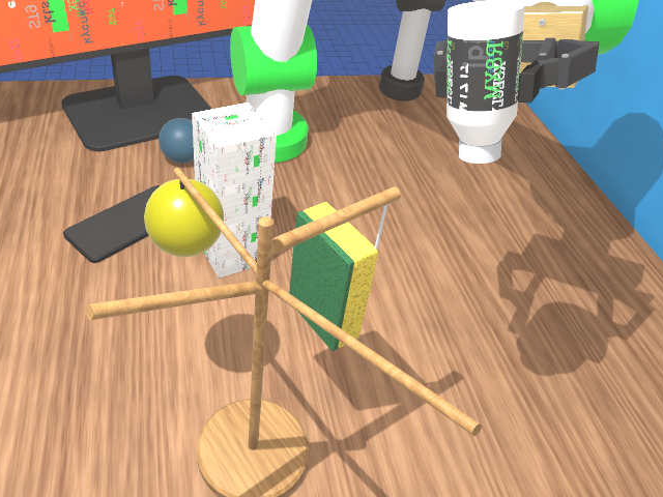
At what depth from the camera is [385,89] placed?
3.669 feet

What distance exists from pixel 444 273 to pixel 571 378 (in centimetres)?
19.6

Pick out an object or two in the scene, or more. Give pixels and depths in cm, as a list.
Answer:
- ball (177, 140): 86.3 cm
- bottle (483, 75): 40.2 cm
- phone (111, 228): 77.9 cm
- monitor (68, 36): 85.2 cm

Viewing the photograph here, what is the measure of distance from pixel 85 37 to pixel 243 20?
0.257 m

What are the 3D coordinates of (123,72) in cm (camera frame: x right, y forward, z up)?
(-32.8, 94.4, 27.7)

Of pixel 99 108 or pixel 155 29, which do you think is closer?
pixel 155 29

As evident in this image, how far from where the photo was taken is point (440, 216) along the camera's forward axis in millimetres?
889

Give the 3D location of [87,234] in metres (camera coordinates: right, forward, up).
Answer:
(-0.313, 0.766, 0.018)

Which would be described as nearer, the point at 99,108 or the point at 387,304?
the point at 387,304

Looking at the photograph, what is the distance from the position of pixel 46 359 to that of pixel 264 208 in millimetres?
290

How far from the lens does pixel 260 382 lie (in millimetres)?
501

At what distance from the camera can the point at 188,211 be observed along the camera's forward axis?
48.0cm

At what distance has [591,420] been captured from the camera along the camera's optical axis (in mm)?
665

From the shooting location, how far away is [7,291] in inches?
27.32

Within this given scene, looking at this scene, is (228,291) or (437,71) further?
(437,71)

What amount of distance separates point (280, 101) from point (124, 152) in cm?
25.1

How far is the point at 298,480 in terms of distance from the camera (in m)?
0.568

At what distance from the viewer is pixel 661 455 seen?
2.117ft
